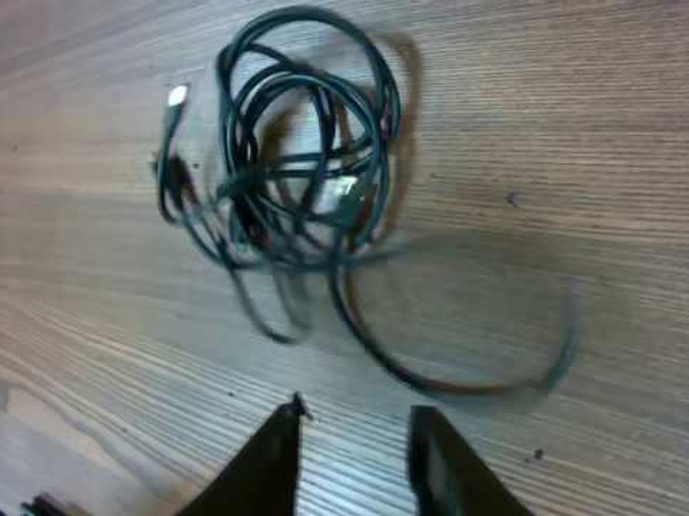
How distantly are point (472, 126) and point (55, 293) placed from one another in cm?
45.4

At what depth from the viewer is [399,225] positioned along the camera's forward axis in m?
0.278

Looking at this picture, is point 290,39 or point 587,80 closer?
point 587,80

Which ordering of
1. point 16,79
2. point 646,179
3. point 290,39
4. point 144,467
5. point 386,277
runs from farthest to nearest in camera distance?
1. point 16,79
2. point 144,467
3. point 290,39
4. point 386,277
5. point 646,179

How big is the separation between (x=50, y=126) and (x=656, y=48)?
50.8 centimetres

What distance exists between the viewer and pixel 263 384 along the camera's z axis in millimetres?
347

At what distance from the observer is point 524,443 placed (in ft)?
0.818

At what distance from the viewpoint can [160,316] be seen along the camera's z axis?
15.86 inches

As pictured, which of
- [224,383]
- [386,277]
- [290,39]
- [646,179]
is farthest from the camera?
[224,383]

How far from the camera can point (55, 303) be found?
1.613 feet

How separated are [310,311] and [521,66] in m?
0.195

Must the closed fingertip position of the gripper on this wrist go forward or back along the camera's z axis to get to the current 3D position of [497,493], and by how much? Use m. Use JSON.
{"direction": "back", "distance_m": 0.035}

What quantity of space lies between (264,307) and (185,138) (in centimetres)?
14.8

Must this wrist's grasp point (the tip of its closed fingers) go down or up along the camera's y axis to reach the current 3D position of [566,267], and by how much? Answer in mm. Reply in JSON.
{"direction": "up", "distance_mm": 30}

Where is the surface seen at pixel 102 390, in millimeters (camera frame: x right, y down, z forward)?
(-235, 129, 459)

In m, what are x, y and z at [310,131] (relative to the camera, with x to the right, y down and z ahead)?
(-0.022, -0.083, 0.305)

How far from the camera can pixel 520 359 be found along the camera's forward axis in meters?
0.247

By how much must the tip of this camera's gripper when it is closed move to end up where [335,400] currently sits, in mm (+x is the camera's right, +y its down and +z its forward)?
(-9, 61, 218)

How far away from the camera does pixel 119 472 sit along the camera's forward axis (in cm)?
45.6

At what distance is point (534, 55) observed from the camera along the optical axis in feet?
0.755

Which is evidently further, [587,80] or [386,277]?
[386,277]

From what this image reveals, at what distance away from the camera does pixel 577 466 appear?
236mm

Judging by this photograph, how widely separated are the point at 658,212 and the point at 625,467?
12.6cm

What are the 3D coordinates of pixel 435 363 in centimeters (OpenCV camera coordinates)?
(5.4, 6.2, 27.3)

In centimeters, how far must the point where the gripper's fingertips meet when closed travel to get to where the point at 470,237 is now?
18.0

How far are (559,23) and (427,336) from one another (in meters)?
0.179

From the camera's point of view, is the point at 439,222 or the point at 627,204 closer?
the point at 627,204
